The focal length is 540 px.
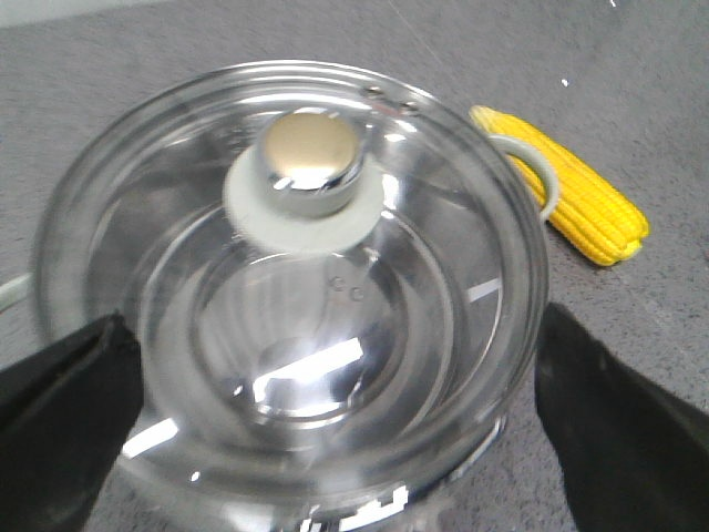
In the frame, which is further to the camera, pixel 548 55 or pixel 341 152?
pixel 548 55

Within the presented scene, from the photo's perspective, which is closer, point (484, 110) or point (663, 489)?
point (663, 489)

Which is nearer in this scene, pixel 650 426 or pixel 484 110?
pixel 650 426

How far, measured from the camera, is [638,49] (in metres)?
0.611

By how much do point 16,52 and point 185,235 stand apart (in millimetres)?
344

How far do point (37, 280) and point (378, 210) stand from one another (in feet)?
0.479

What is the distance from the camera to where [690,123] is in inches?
21.54

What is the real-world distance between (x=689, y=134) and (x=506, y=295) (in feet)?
1.290

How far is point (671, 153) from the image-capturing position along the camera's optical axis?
52.0cm

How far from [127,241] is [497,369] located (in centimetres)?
19.6

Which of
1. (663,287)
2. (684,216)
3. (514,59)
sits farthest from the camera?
(514,59)

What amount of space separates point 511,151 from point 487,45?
30.4 centimetres

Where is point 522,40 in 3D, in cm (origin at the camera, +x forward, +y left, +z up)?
(59.9, -18.3, 22.0)

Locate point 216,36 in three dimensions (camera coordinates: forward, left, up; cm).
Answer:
(55.0, 14.0, 20.7)

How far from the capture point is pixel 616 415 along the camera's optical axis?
78 mm

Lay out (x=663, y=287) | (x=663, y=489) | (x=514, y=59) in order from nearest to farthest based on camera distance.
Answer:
1. (x=663, y=489)
2. (x=663, y=287)
3. (x=514, y=59)

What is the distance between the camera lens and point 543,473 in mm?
343

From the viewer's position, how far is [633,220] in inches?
16.06

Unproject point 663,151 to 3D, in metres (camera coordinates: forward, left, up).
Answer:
(0.521, -0.293, 0.086)

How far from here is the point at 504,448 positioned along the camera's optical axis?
34.9cm

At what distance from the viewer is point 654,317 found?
1.363ft

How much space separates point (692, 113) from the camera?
55.6 centimetres

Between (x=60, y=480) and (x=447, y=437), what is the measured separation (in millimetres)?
169
